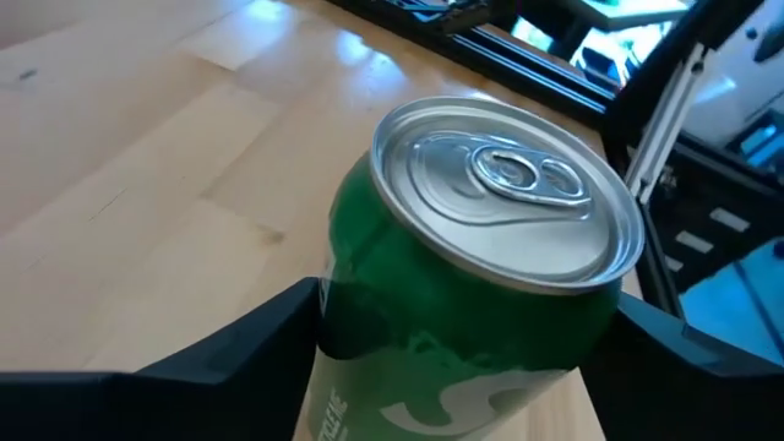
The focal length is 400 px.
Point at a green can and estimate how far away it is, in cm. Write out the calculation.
Pixel: (485, 221)
Endpoints: (330, 262), (618, 294)
Span in pixels = √((618 − 330)² + (294 − 262)²) = 290 px
Real span ≈ 5.7 cm
Depth = focal length × real span / span in pixels = 400 × 5.7 / 290 = 7.9 cm
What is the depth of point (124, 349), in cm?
14.7
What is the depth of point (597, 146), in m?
0.423
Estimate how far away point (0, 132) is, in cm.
19.0
